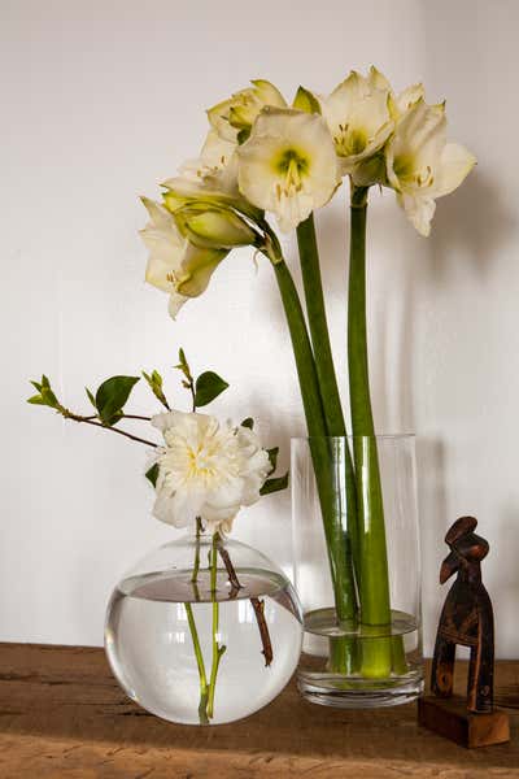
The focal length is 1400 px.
1. What's the depth of the clear glass vase seen at <343, 565> in this frame in metres? Just the number.
1.58
2. Which is closer: pixel <487, 509>, the round glass bubble vase seen at <204, 631>?
round glass bubble vase seen at <204, 631>
3. What's the range from the camera to the wooden figurine in metres? Just the number.
1.49
